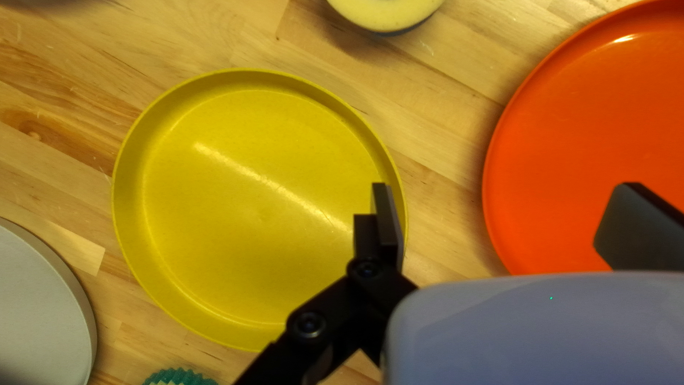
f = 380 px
I want the one farther from the camera, point (x=552, y=27) or point (x=79, y=157). Answer in a sentence. Point (x=79, y=157) sits farther back.
What is the Euclidean distance between point (x=552, y=27) and point (x=127, y=147), in centimetres? Tell me briefly. Close to 34.1 cm.
How much distance separates the camera from point (x=159, y=80), in centimetres? Tell me briefly. Looks like 31.4 cm.
Can you tell how far point (x=600, y=305) is from the camera, in centimetres? Answer in a sentence. Point (x=600, y=305) sits about 7.2 cm away.
Estimate the camera's range to point (x=594, y=257). (Unit: centimetres) Tell me briefly. Looks like 32.0 cm.
